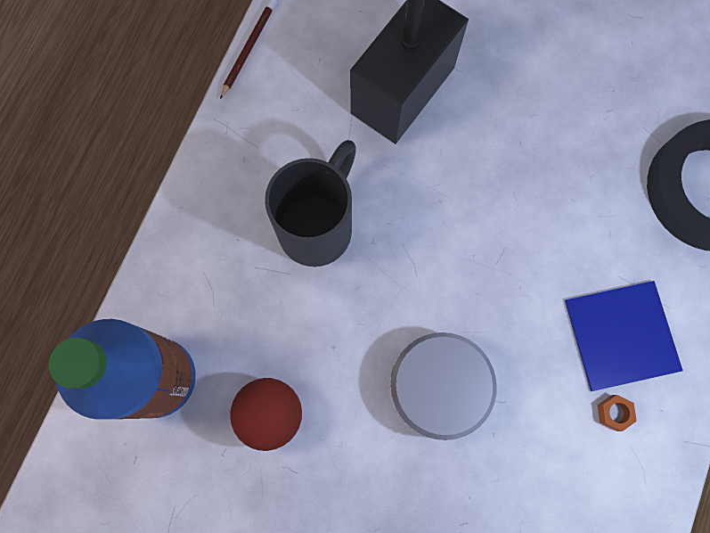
The ball at pixel <265, 414> has a depth from the camera of 19.8 in.
The distance from the camera to the pen at pixel <248, 46> is 24.5 in.
The real-world distance between the mug at pixel <313, 207> and pixel <437, 4> is approximately 7.8 in.
Ranking pixel <4, 144> and the nut at pixel <626, 410> by depth, the farther comes out as pixel <4, 144>.
From where the picture was taken, the mug at pixel <313, 207> is about 23.4 in away.
In the real scene, the ball at pixel <265, 414> and the pen at pixel <248, 46> are separated by 13.4 in, point to point.
